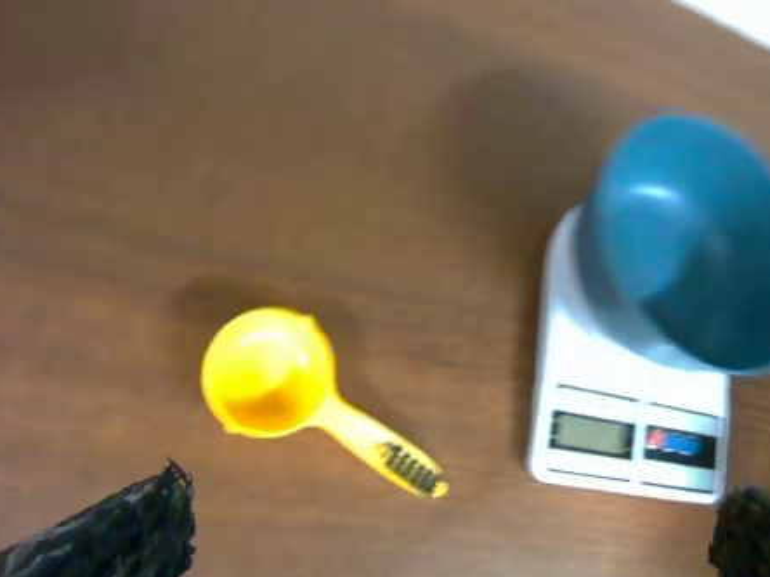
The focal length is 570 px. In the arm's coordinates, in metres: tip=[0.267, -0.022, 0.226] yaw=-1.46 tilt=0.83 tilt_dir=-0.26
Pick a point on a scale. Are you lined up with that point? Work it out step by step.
Scale: pixel (630, 414)
Where the gripper would land if lowered straight down: (300, 495)
Offset right in the picture ≈ 0.211 m
Offset up in the picture ≈ 0.054 m
Picture right, in the arm's axes = (cos(yaw), sin(yaw)) = (cos(-1.46), sin(-1.46)) = (0.111, -0.994)
Picture up, in the arm's axes = (-sin(yaw), cos(yaw)) = (0.994, 0.111)
Move = offset right * picture right + offset up * picture up = 0.211 * (0.111, -0.994) + 0.054 * (0.994, 0.111) = (0.077, -0.204) m
Target = tip + move = (0.267, -0.022) + (0.077, -0.204) = (0.344, -0.226) m
Distance to move = sqrt(0.077^2 + (-0.204)^2) = 0.218 m
Lined up (within 0.02 m)? 0.218 >= 0.02, so no
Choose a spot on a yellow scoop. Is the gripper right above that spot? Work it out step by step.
Yellow scoop: pixel (267, 369)
Where the gripper would land if lowered straight down: (300, 495)
Offset right in the picture ≈ -0.024 m
Offset up in the picture ≈ 0.066 m
Picture right, in the arm's axes = (cos(yaw), sin(yaw)) = (cos(-1.46), sin(-1.46)) = (0.111, -0.994)
Picture up, in the arm's axes = (-sin(yaw), cos(yaw)) = (0.994, 0.111)
Move = offset right * picture right + offset up * picture up = -0.024 * (0.111, -0.994) + 0.066 * (0.994, 0.111) = (0.063, 0.031) m
Target = tip + move = (0.267, -0.022) + (0.063, 0.031) = (0.330, 0.009) m
Distance to move = sqrt(0.063^2 + 0.031^2) = 0.070 m
Lined up (within 0.02 m)? 0.070 >= 0.02, so no
